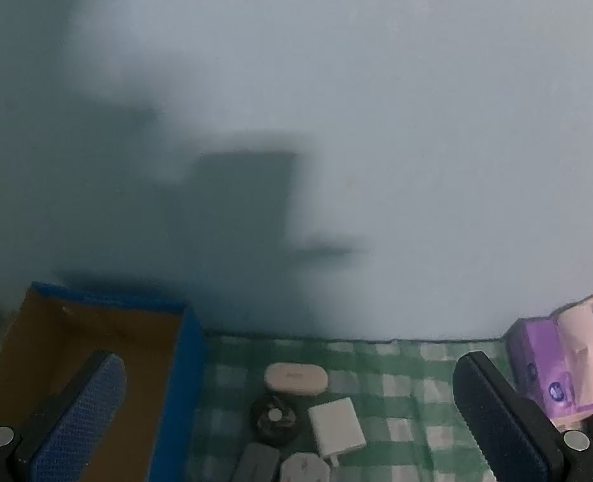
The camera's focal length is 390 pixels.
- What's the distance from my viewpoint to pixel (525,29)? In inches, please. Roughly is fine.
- 8 in.
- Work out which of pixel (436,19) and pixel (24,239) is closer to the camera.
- Pixel (436,19).
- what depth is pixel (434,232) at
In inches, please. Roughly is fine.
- 14 in.
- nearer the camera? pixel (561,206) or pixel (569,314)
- Pixel (561,206).
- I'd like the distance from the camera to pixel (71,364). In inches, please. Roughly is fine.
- 18 in.
